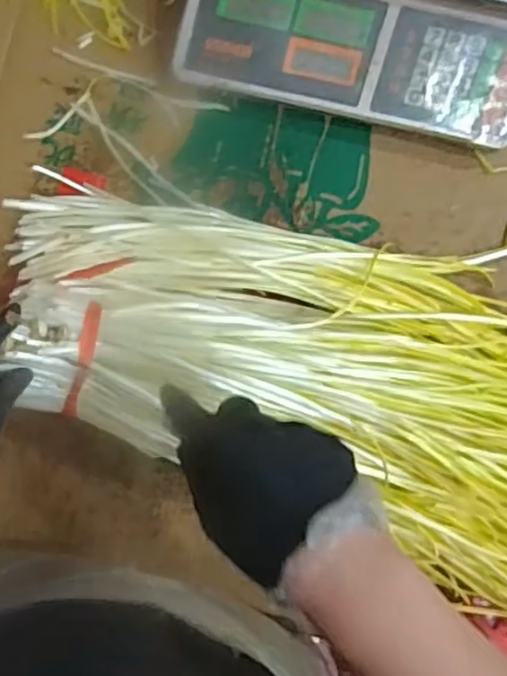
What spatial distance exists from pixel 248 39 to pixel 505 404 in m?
0.386

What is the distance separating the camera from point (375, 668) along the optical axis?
1.071ft

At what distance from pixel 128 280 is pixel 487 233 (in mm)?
354

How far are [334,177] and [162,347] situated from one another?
0.858 ft

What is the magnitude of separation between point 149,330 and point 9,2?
360mm

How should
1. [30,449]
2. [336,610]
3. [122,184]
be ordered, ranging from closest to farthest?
[336,610]
[30,449]
[122,184]

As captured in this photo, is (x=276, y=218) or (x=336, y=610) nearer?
(x=336, y=610)

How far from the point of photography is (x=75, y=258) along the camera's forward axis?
21.95 inches

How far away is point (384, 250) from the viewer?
25.06 inches

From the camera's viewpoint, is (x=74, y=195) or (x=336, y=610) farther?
(x=74, y=195)

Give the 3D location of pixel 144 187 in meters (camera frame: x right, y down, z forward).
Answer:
(-0.105, -0.145, 0.613)

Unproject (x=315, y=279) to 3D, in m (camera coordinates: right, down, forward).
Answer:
(0.050, -0.052, 0.591)

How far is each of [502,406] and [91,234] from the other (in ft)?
1.212

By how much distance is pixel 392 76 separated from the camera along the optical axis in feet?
2.071

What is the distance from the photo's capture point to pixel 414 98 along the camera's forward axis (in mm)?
641

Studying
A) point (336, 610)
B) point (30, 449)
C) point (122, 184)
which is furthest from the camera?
point (122, 184)

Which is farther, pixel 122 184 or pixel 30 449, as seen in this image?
pixel 122 184

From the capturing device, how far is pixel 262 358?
0.531 metres

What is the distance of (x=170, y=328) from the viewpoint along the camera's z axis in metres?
0.515

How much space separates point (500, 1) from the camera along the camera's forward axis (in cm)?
61.4

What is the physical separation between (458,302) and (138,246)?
0.297 meters

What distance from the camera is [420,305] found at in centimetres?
62.6

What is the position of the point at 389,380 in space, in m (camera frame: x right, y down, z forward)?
(0.104, 0.032, 0.556)
